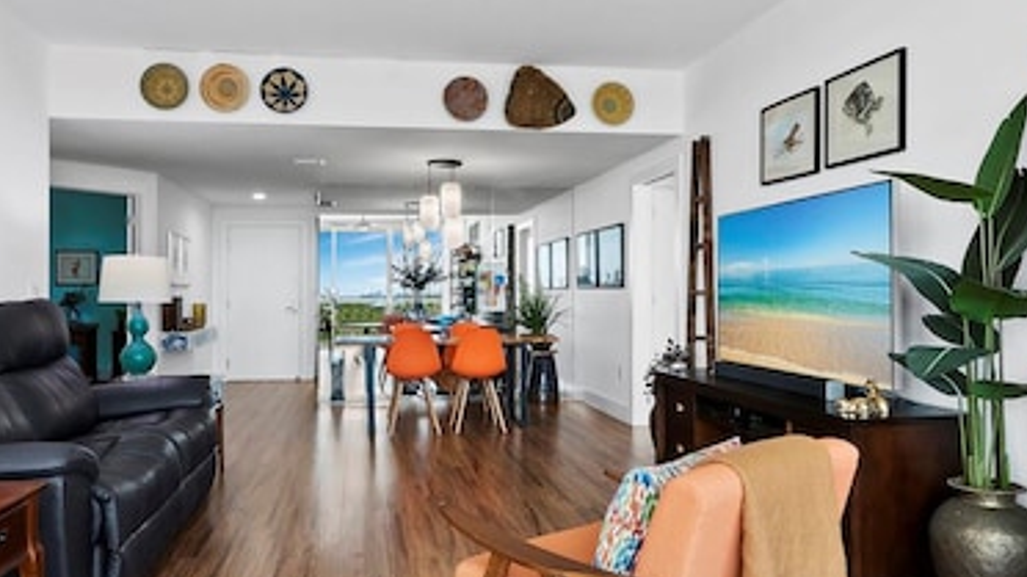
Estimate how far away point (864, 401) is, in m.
2.857
